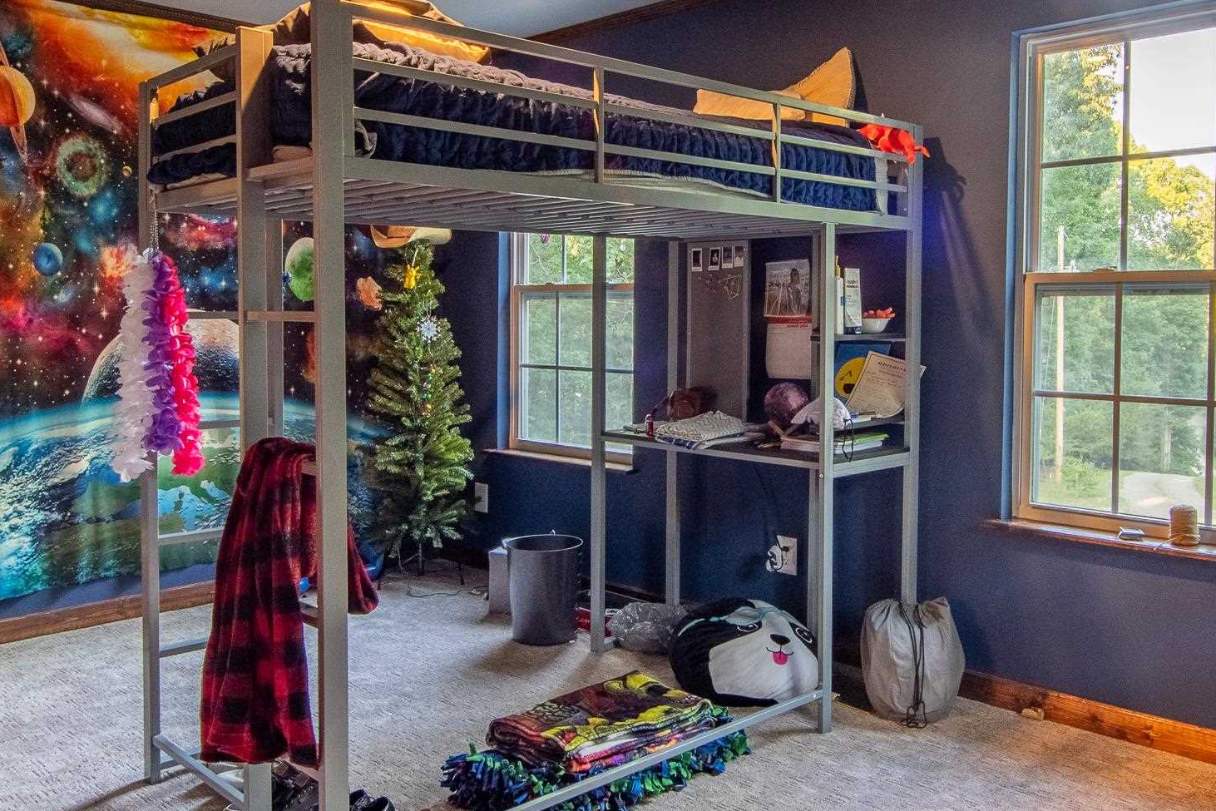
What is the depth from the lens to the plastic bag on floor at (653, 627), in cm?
414.8
